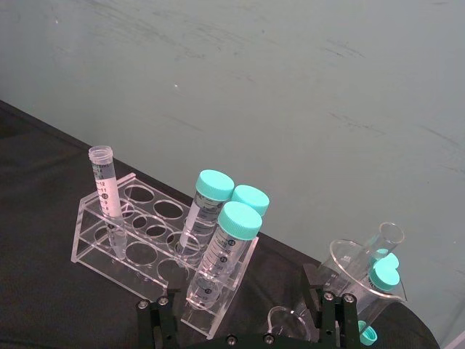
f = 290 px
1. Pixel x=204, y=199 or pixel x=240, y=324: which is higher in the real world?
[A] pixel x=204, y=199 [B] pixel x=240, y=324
[A]
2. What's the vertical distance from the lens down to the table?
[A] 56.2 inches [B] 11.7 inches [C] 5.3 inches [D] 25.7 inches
[B]
